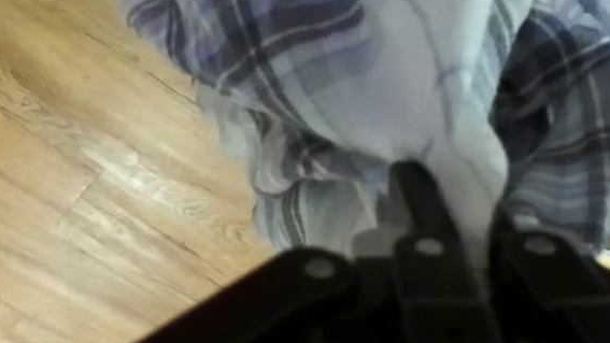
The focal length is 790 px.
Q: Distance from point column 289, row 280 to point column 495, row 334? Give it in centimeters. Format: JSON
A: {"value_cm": 3.2}
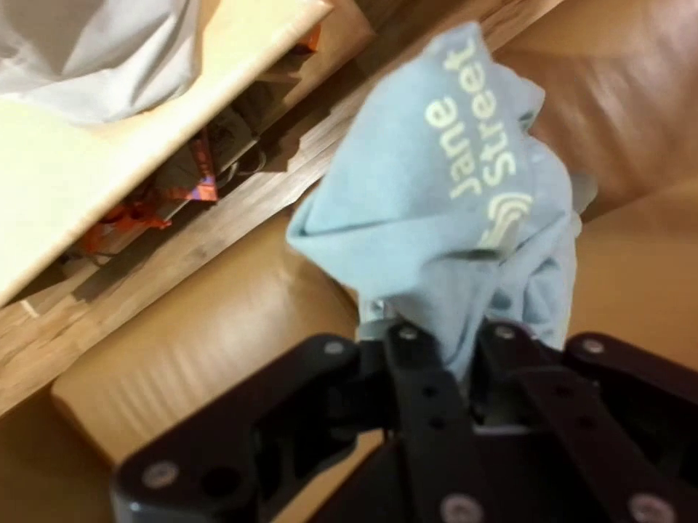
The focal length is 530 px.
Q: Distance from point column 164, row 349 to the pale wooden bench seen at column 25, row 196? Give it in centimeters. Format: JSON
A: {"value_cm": 32.5}
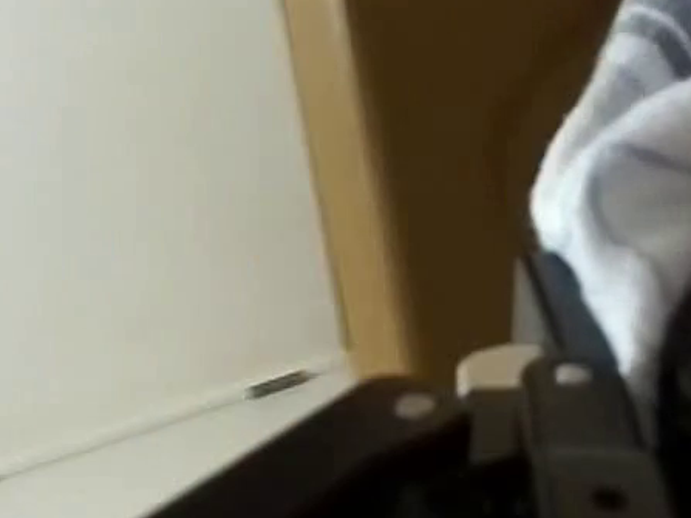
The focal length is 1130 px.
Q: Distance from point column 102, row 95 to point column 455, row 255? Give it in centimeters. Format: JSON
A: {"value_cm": 154.5}
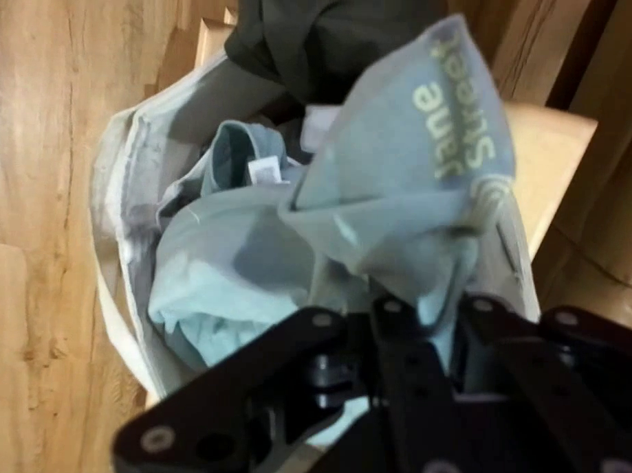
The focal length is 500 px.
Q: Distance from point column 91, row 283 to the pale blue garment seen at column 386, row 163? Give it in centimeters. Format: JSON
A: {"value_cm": 118.9}
